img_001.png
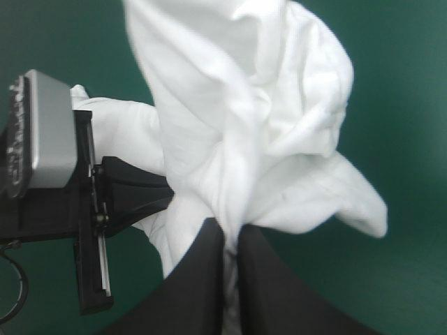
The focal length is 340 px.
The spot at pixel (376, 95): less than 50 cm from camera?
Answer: yes
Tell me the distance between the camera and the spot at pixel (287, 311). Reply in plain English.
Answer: Around 6.6 cm.
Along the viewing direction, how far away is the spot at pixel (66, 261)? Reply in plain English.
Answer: Roughly 42.9 cm.
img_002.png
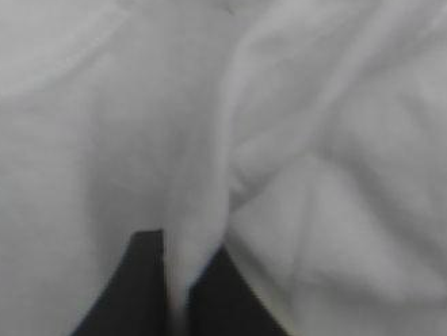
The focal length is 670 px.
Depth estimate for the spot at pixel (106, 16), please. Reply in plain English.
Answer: 14.8 cm from the camera.
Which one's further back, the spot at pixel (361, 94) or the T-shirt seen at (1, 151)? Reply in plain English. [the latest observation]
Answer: The T-shirt seen at (1, 151) is the more distant one.
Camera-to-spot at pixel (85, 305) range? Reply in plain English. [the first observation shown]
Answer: Its depth is about 19.4 cm.
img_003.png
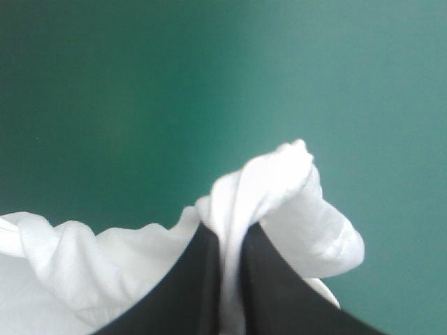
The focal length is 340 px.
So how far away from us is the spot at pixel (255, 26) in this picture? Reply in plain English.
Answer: 40.9 cm, roughly.
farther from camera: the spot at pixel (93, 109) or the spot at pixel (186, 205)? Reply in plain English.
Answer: I'd go with the spot at pixel (93, 109).
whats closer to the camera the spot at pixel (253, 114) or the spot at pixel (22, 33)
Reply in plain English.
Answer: I'd say the spot at pixel (253, 114).
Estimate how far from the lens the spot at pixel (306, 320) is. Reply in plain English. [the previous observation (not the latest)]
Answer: About 14.2 cm.
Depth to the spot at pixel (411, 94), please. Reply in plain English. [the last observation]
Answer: Depth: 34.4 cm.
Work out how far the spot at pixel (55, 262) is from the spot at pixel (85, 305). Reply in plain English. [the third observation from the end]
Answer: Just about 29.1 cm.
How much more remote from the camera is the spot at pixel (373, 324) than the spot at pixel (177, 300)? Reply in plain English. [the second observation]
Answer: 3.7 cm, approximately.
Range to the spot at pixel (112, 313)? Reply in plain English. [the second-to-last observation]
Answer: I'd estimate 9.1 cm.
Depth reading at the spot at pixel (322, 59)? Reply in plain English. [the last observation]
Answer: Somewhere near 37.6 cm.
